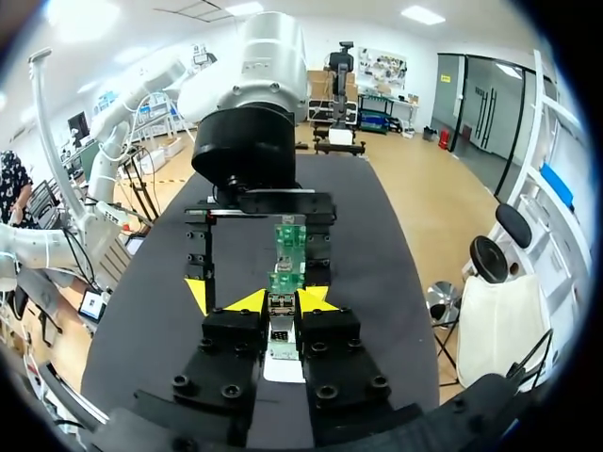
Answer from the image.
Tell me the distance from the camera to pixel [427, 192].
=> 1.85 metres
Calculate the distance from pixel [257, 57] to pixel [225, 154].
=> 0.13 metres
Which is the more distant of pixel [225, 154] and pixel [382, 181]?
=> pixel [382, 181]
Along the viewing direction, how far away is pixel [340, 75]?
=> 1.82 metres
Can you tell how far pixel [268, 141] is from the camera?
=> 0.10 metres
How far off is pixel [316, 307] from whoever took this picture?
=> 0.09 metres
